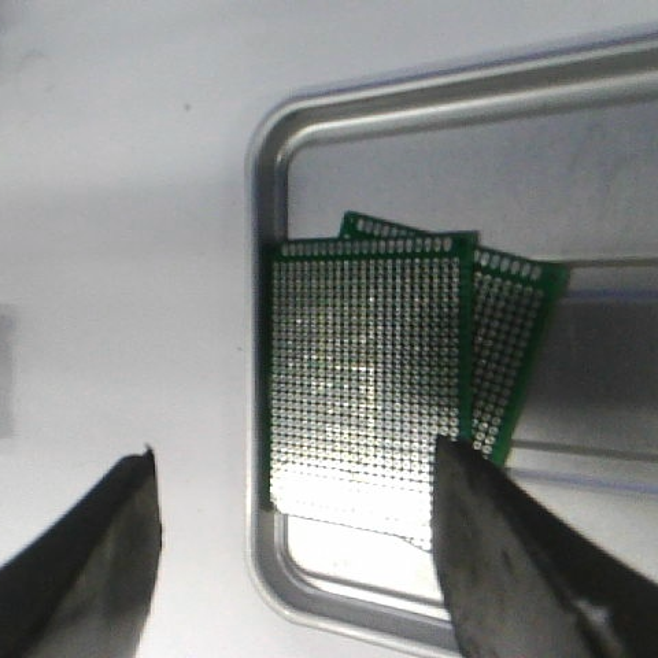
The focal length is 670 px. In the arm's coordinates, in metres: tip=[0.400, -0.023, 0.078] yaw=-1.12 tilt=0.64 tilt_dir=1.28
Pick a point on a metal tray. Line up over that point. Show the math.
Metal tray: at (579, 158)
Spot straight below the gripper: (426, 445)
Gap right in the image ~ 0.040 m
Gap up in the image ~ 0.069 m
Image right, in the arm's axes = (cos(yaw), sin(yaw)) = (cos(-1.12), sin(-1.12)) = (0.436, -0.900)
Image up, in the arm's axes = (-sin(yaw), cos(yaw)) = (0.900, 0.436)
Move = gap right * image right + gap up * image up = 0.040 * (0.436, -0.900) + 0.069 * (0.900, 0.436) = (0.080, -0.006) m
Target = tip + move = (0.400, -0.023) + (0.080, -0.006) = (0.480, -0.029) m
Length of the move = sqrt(0.080**2 + (-0.006)**2) = 0.080 m
Lined up before moving (within 0.02 m)? 0.080 >= 0.02, so no
